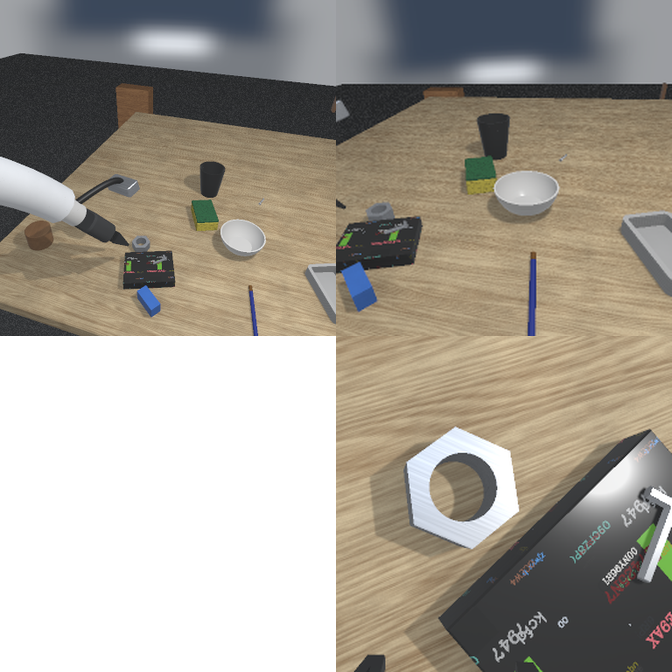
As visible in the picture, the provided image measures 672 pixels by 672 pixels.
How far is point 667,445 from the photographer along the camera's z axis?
0.664ft

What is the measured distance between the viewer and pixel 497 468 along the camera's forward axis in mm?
157

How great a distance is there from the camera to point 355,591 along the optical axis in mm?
160

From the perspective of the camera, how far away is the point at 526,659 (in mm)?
155

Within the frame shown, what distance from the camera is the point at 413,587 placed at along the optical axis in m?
0.166

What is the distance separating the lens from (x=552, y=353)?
7.45 inches

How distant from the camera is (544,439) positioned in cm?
18.6

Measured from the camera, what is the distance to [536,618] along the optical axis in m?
0.157

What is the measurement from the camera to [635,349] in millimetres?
201
